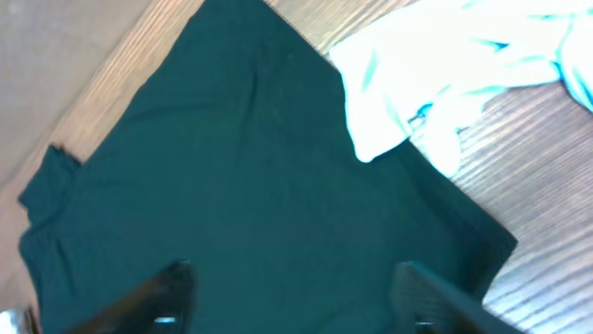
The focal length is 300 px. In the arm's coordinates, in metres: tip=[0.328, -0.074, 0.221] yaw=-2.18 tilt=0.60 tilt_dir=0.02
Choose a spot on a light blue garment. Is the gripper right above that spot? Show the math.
Light blue garment: at (435, 65)
Going straight down, the gripper lands at: (378, 209)
Offset right in the image: about 0.055 m
Offset up in the image: about 0.135 m
Image right, in the arm's axes = (cos(yaw), sin(yaw)) = (cos(-2.18), sin(-2.18)) = (-0.572, -0.820)
Image up, in the arm's axes = (-sin(yaw), cos(yaw)) = (0.820, -0.572)
Move = offset right * image right + offset up * image up = 0.055 * (-0.572, -0.820) + 0.135 * (0.820, -0.572) = (0.079, -0.122) m
New position = tip + move = (0.328, -0.074) + (0.079, -0.122) = (0.407, -0.196) m
Length of the move = sqrt(0.079^2 + (-0.122)^2) = 0.145 m
Lined up (within 0.02 m)? 0.145 >= 0.02, so no
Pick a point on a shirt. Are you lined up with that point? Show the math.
Shirt: at (233, 176)
Going straight down, the gripper lands at: (378, 209)
Offset right in the image: about -0.178 m
Offset up in the image: about 0.033 m
Image right, in the arm's axes = (cos(yaw), sin(yaw)) = (cos(-2.18), sin(-2.18)) = (-0.572, -0.820)
Image up, in the arm's axes = (-sin(yaw), cos(yaw)) = (0.820, -0.572)
Move = offset right * image right + offset up * image up = -0.178 * (-0.572, -0.820) + 0.033 * (0.820, -0.572) = (0.129, 0.127) m
New position = tip + move = (0.328, -0.074) + (0.129, 0.127) = (0.457, 0.053) m
Length of the move = sqrt(0.129^2 + 0.127^2) = 0.181 m
Lined up (within 0.02 m)? 0.181 >= 0.02, so no
